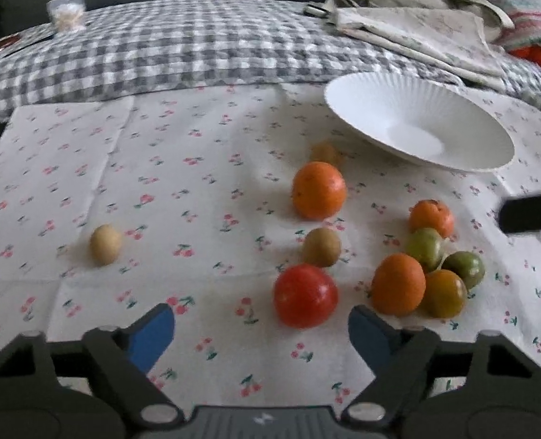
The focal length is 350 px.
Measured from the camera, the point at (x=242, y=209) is 27.4 cm away.
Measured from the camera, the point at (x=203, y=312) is 20.7 cm away.
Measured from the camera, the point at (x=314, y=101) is 41.2 cm away.
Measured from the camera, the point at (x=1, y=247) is 23.1 cm away.
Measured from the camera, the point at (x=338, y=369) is 18.0 cm away.
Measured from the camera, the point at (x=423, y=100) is 39.5 cm away.
